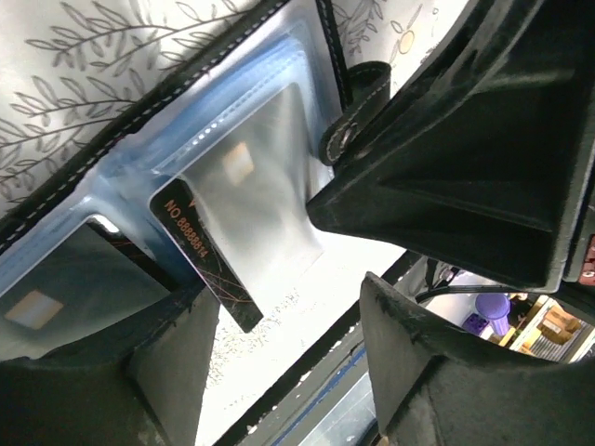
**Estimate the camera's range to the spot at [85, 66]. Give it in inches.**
3.4

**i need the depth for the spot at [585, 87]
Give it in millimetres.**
75

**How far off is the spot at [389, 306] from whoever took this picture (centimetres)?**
10.4

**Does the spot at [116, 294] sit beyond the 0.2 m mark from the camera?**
no

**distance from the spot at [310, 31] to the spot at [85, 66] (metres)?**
0.067

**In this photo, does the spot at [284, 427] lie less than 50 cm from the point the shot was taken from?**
yes

